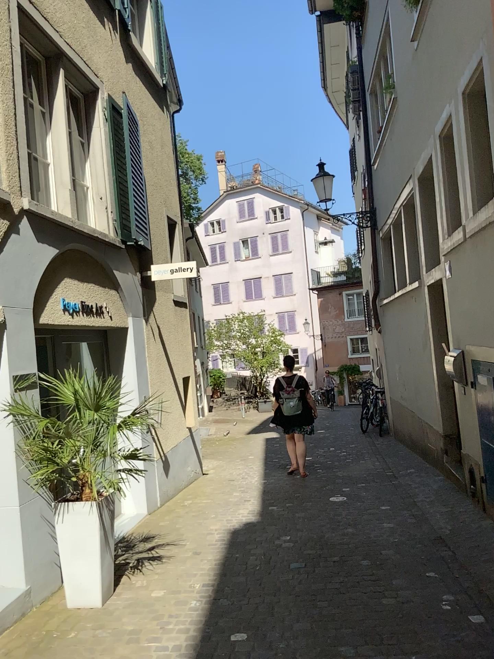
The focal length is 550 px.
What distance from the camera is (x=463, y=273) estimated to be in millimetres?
4660

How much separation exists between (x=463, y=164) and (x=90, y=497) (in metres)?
3.82

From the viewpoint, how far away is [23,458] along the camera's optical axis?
12.4 feet

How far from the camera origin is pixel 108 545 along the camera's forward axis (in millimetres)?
3768

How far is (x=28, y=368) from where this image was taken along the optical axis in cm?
393

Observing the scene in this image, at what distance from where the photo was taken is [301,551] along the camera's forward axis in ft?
14.3

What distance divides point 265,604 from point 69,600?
1350 millimetres

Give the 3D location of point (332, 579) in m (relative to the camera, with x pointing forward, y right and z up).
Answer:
(3.75, 0.57, -1.72)

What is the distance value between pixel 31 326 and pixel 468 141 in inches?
142

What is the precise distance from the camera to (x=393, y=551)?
4.20 meters

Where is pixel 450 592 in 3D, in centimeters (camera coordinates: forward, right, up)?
(342, 126, -165)

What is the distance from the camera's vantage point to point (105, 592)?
3676 mm

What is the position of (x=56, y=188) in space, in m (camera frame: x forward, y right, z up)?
(4.64, -1.62, 1.18)

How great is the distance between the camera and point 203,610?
3.42 metres

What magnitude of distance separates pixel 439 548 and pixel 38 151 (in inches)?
173

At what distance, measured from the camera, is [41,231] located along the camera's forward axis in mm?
4277
